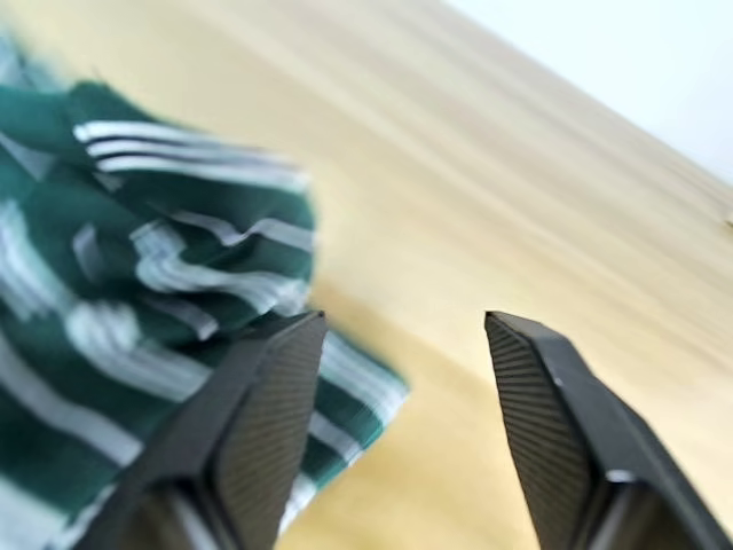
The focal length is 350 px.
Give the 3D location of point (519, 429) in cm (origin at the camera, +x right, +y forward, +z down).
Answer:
(3.2, 7.7, 3.0)

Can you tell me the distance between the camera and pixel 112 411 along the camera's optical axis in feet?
0.29

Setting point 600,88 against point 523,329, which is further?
point 600,88

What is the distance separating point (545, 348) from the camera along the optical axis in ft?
0.23

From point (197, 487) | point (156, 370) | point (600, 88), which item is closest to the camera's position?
point (197, 487)

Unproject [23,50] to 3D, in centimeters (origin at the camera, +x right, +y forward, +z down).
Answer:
(-13.5, 12.9, -9.4)

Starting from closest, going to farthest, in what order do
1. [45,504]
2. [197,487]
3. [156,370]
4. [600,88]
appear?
[197,487]
[45,504]
[156,370]
[600,88]

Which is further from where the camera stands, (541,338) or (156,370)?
(156,370)

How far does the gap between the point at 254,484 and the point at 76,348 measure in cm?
6.7

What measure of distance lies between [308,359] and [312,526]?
0.04m

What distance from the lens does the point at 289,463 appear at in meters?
0.08

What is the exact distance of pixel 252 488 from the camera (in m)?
0.07

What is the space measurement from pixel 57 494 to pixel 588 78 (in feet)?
2.03

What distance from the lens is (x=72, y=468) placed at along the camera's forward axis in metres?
0.08

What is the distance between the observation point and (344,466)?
4.07 inches

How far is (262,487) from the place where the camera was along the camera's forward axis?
0.07 metres

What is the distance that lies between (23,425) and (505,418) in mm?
116

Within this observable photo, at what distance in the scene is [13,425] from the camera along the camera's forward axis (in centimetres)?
8.0

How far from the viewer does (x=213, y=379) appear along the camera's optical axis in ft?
0.22

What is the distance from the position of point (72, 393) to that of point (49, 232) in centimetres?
5.1

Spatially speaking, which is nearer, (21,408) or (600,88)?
(21,408)

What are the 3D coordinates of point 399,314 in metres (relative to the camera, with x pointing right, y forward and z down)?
(0.010, 0.141, 0.008)
